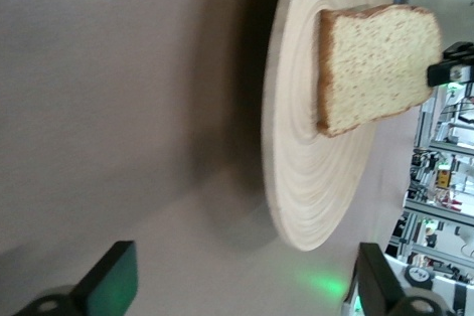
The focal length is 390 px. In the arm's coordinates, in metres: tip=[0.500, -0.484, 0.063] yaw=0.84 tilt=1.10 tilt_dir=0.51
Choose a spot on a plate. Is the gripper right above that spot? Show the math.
Plate: at (299, 175)
Spot straight below the gripper: (127, 221)
Error right in the picture ≈ 0.161 m
Error up in the picture ≈ -0.052 m (as if seen from straight overhead; perspective puts the point's pixel above the landing spot)
Picture right, in the arm's axes = (cos(yaw), sin(yaw)) = (cos(0.84), sin(0.84)) = (0.667, 0.745)
Picture up, in the arm's axes = (-sin(yaw), cos(yaw)) = (-0.745, 0.667)
Move = error right * picture right + error up * picture up = 0.161 * (0.667, 0.745) + (-0.052) * (-0.745, 0.667) = (0.146, 0.085) m
Target = tip + move = (0.500, -0.484) + (0.146, 0.085) = (0.646, -0.399) m
Length of the move = sqrt(0.146^2 + 0.085^2) = 0.169 m
Lined up (within 0.02 m)? 0.169 >= 0.02, so no
